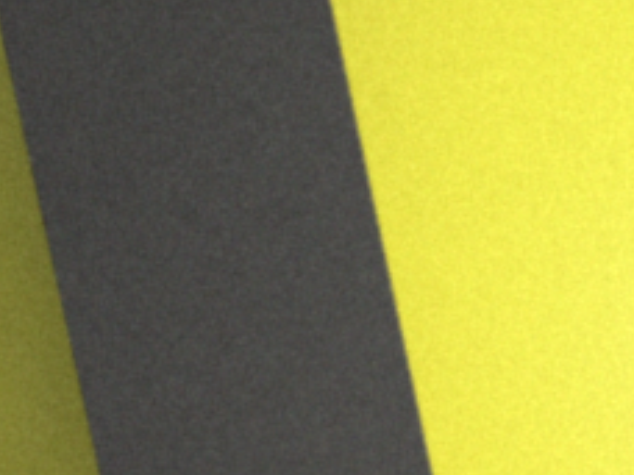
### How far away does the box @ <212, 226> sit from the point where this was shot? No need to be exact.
About 253 mm.

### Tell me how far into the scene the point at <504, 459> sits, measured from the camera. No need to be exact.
About 289 mm.

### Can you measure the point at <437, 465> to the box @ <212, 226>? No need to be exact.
About 99 mm.

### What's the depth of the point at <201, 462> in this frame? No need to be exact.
About 252 mm.

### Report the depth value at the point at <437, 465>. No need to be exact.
About 288 mm.

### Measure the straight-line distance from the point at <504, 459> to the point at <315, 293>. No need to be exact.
About 82 mm.

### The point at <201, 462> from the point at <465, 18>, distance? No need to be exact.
About 146 mm.

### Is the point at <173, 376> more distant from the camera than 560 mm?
No.

